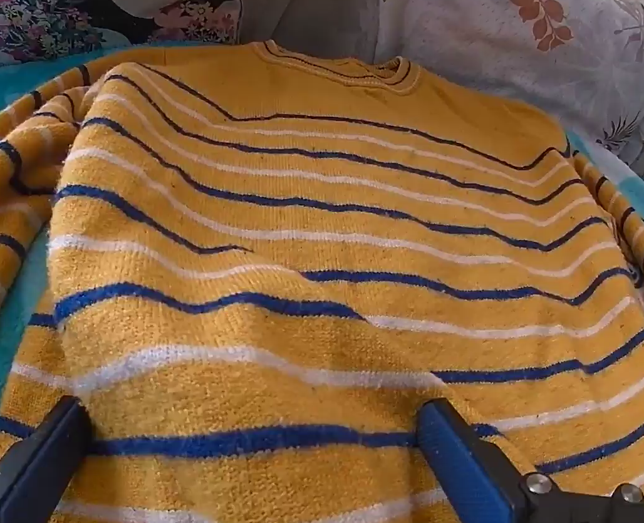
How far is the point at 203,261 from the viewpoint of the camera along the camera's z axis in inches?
4.48

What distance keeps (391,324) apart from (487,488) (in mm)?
71

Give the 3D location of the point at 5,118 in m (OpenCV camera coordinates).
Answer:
(-0.178, -0.090, 0.156)

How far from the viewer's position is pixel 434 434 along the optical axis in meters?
0.096

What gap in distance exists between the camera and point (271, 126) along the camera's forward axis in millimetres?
206

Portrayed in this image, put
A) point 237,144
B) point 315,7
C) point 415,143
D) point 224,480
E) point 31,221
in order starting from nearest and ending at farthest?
point 224,480, point 31,221, point 237,144, point 415,143, point 315,7

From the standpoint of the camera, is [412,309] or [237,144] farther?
[237,144]

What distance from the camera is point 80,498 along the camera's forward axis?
7.0 centimetres

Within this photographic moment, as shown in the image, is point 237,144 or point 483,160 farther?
point 483,160

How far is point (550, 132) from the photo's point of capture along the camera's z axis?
0.286 meters

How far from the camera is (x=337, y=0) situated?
1.107ft

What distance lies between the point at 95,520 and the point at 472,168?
0.256 metres

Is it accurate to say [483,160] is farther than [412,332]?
Yes

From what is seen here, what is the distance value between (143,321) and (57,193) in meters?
0.065

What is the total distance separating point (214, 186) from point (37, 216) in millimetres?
81

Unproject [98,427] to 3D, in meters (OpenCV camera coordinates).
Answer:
(-0.056, 0.043, 0.080)

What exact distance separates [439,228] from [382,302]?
6.2 cm

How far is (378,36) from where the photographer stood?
343 millimetres

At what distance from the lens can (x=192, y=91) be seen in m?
0.201

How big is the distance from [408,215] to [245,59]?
0.203 meters

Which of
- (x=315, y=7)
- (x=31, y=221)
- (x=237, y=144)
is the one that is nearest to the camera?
(x=31, y=221)

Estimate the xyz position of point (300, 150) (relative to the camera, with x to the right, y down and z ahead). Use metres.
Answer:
(-0.010, -0.058, 0.194)

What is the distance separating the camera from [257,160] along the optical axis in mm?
179
